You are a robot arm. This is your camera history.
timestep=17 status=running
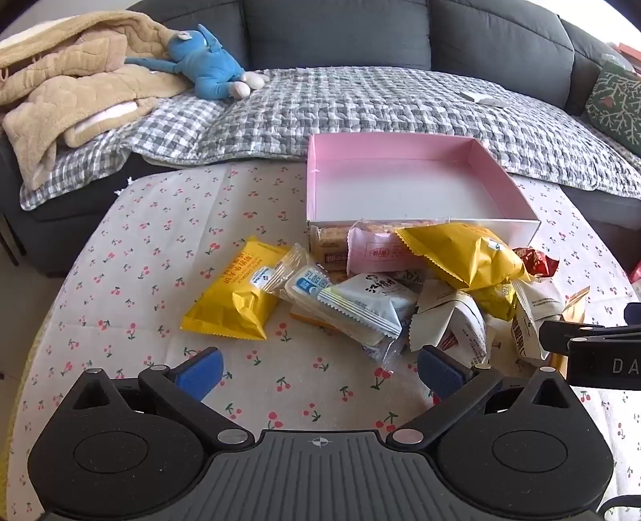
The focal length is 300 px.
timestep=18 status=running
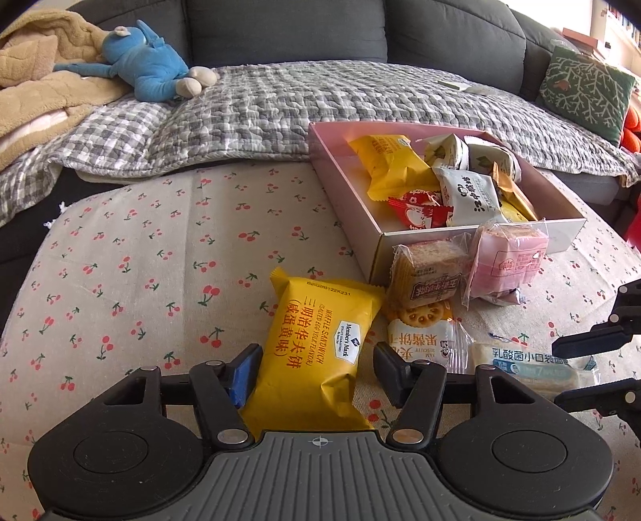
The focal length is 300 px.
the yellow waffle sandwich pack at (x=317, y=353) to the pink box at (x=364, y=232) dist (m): 0.097
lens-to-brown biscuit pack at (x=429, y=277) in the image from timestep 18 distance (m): 0.163
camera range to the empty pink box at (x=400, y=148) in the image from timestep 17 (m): 0.395
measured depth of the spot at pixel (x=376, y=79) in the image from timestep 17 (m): 0.603
